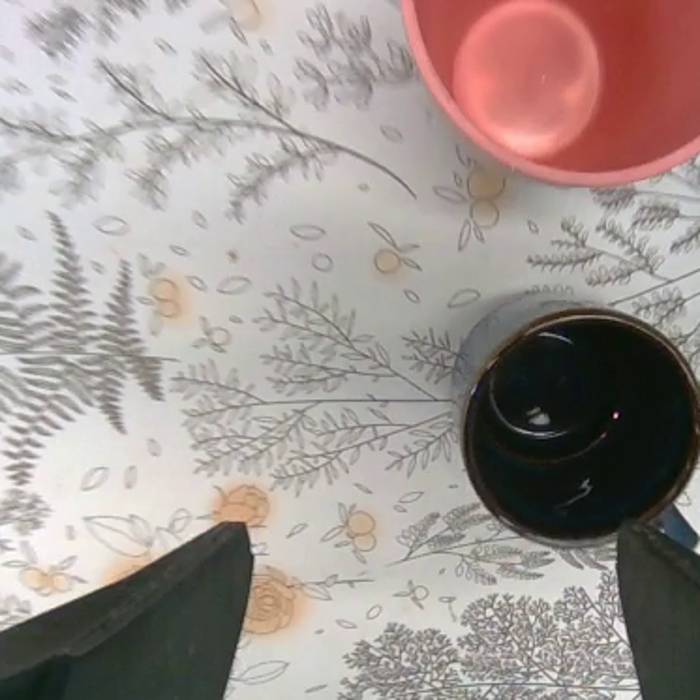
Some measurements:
To tap the pink-red cup on the edge nearest to the gripper, which edge should the gripper aim for, left or right as seen by the camera?
Left.

Which thirds line could the pink-red cup reach without crossing the centre of the frame: right or left?
Right.

